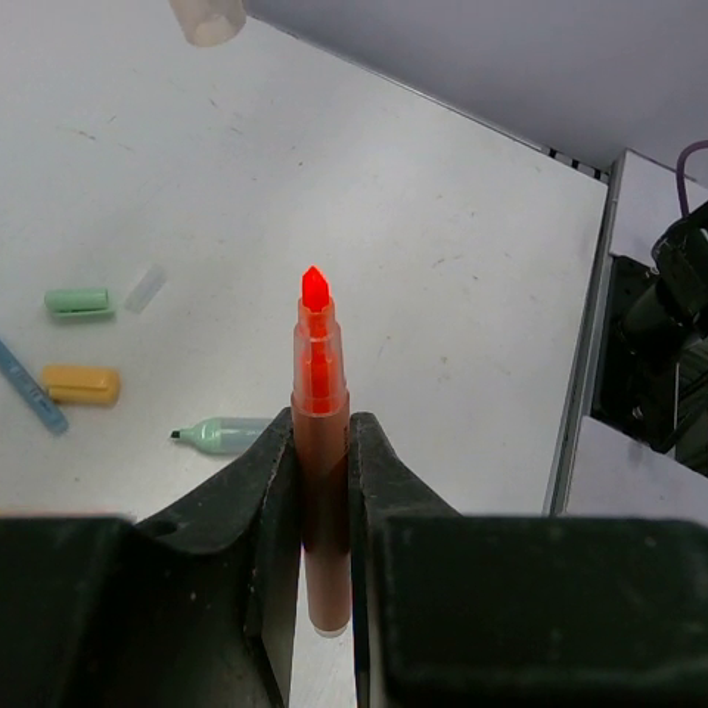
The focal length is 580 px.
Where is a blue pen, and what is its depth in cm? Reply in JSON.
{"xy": [34, 397], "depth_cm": 36.3}
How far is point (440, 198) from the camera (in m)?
0.57
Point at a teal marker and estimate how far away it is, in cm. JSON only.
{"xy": [216, 435], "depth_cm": 37.8}
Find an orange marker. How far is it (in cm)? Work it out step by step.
Location: (320, 391)
Edge pixels: (297, 451), (347, 451)
Size in the image = 347 − 297 = 50 px
Actual size ≈ 1.0 cm
Distance from the camera = focal length × actual size ÷ size in the image = 580 × 1.0 ÷ 50 = 11.6 cm
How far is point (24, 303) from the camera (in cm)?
40.5
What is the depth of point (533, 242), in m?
0.57
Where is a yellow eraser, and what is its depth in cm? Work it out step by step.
Location: (68, 382)
Edge pixels: (41, 381), (120, 386)
Size in the image = √((120 − 41)² + (386 − 381)²) = 79 px
Actual size ≈ 4.8 cm
Distance from the camera = focal length × actual size ÷ size in the image = 580 × 4.8 ÷ 79 = 35.2 cm
